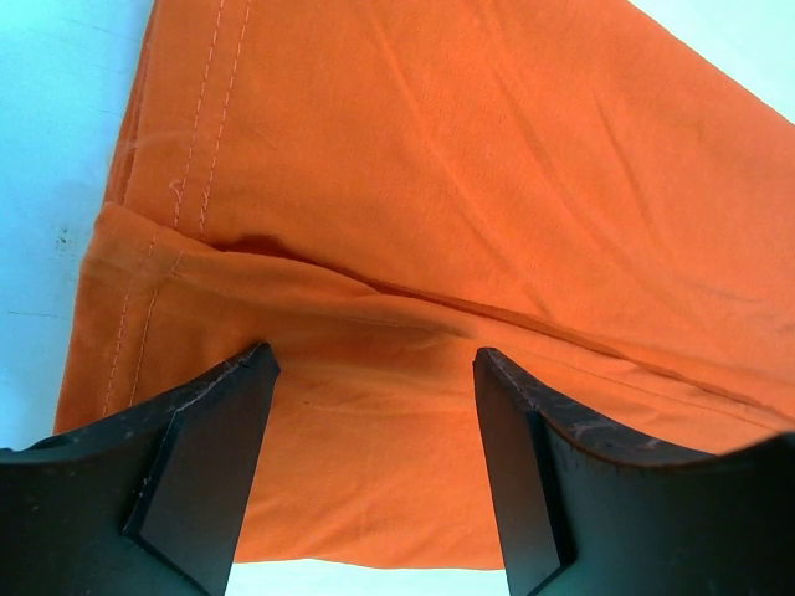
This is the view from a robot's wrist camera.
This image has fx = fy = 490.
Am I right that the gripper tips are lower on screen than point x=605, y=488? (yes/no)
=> no
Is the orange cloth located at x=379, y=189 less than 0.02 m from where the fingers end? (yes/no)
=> no
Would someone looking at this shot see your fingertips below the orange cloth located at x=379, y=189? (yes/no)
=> yes
